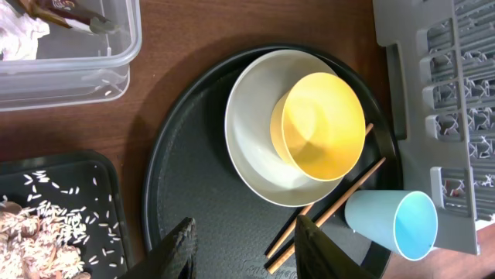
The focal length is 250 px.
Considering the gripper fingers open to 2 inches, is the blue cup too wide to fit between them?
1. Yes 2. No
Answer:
1
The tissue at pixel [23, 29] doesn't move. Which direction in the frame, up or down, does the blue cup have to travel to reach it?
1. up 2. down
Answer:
1
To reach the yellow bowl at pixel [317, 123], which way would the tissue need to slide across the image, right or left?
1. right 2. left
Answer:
1
